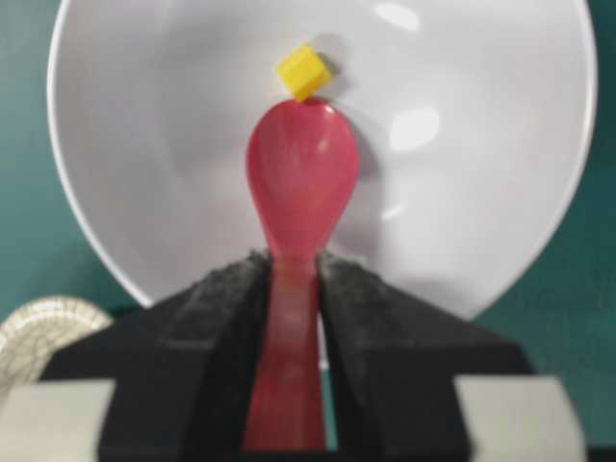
Q: How far into the scene is the spoon, counting from the camera? Use mm. A rough figure will do.
A: 196 mm.
Q: Would you mind estimating how wide the block is? Use mm. A rough figure will do.
A: 14 mm.
Q: Please determine how far apart the bowl at pixel (481, 145) and the spoon at pixel (301, 184) are. Use mm. A rough figure will do.
A: 61 mm.
